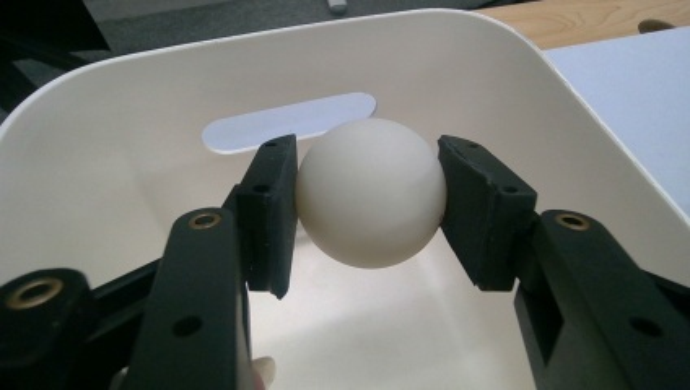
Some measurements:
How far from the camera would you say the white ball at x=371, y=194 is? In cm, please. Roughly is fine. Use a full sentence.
Looking through the camera, the white ball at x=371, y=194 is about 9 cm away.

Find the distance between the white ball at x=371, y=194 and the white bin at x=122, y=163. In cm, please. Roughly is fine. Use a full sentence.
The white ball at x=371, y=194 and the white bin at x=122, y=163 are 11 cm apart.

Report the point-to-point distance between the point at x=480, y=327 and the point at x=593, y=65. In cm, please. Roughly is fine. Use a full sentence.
Taking depth into account, the point at x=480, y=327 and the point at x=593, y=65 are 30 cm apart.

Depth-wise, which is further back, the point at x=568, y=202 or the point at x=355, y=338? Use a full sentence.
Comparing the point at x=568, y=202 with the point at x=355, y=338, the object at greater depth is the point at x=355, y=338.

